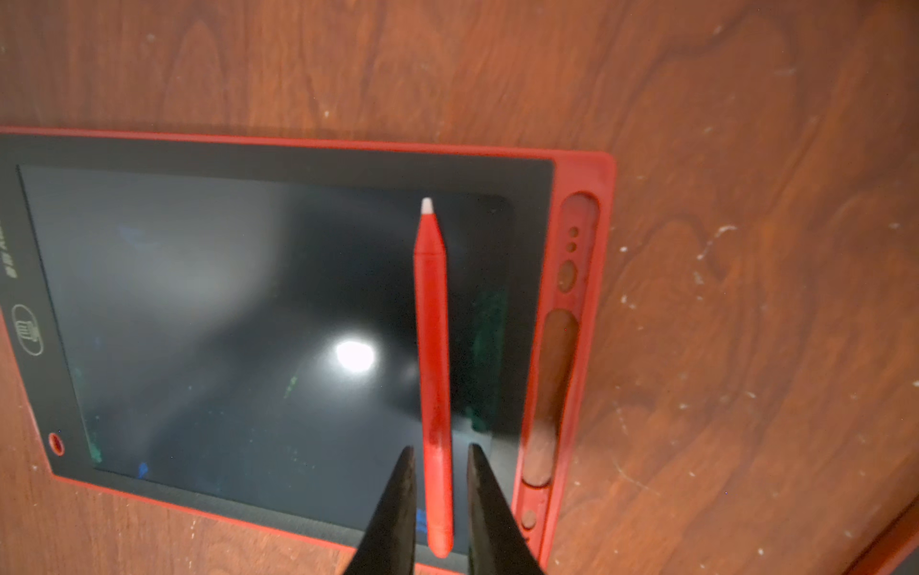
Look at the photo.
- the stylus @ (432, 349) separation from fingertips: 3 centimetres.
